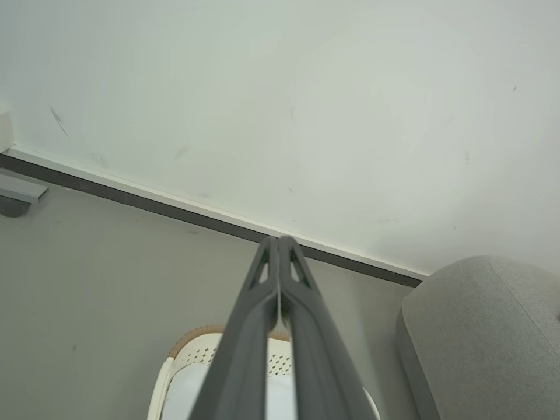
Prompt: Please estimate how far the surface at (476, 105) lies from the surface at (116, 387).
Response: 33.9in

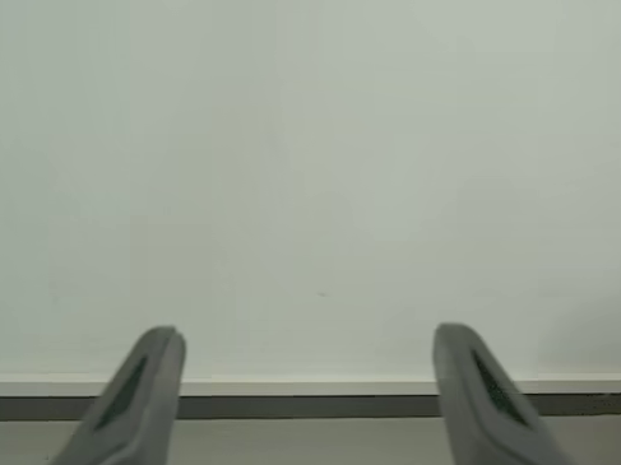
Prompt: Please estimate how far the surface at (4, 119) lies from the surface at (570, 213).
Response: 23.5in

